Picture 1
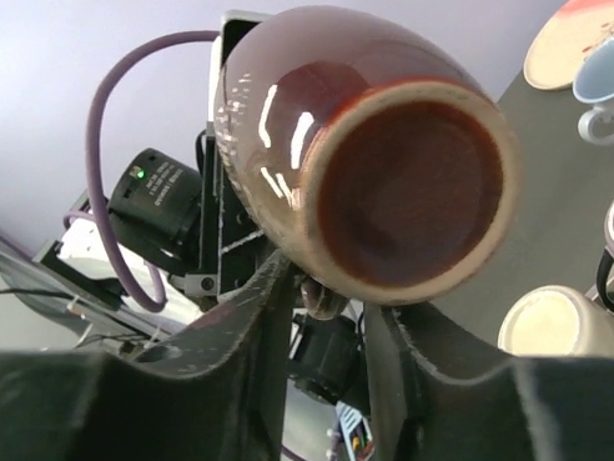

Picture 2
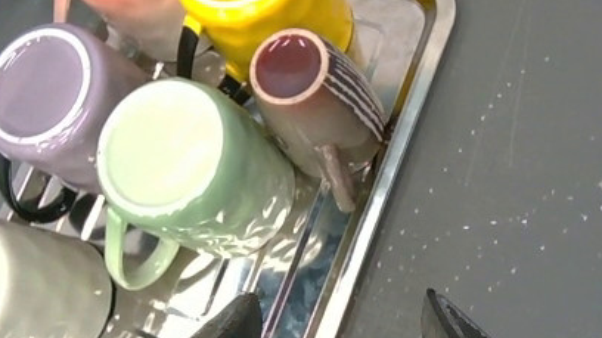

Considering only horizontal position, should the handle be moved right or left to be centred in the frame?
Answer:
right
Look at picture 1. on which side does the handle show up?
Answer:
right
